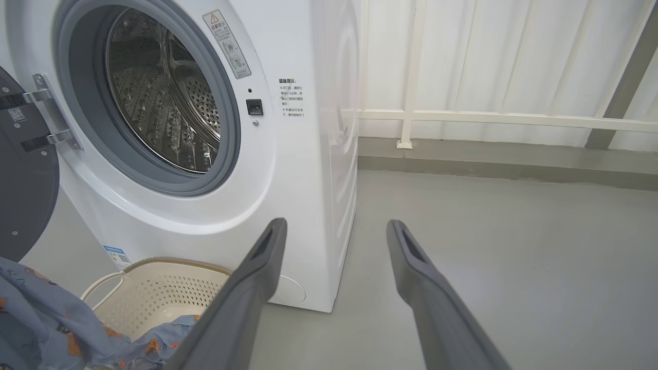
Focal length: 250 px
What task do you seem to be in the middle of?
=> Probably loading or unloading laundry.
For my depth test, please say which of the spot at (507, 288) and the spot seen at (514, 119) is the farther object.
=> The spot seen at (514, 119).
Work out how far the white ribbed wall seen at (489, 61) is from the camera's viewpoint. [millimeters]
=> 969 mm.
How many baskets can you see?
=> One.
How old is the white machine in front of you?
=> Can't tell from the photo.
